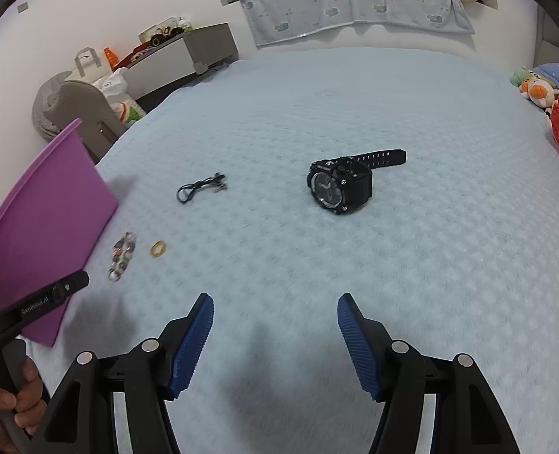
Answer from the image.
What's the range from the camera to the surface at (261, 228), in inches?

Estimated at 9.6 in.

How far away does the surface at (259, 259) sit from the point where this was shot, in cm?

The depth is 21.8 cm.

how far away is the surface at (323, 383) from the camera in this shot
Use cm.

About 13.8 cm.

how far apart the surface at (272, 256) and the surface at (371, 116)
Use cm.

~30.3 cm

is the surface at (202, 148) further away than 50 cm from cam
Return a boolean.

false

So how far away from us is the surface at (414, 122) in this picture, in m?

0.321 m from the camera.

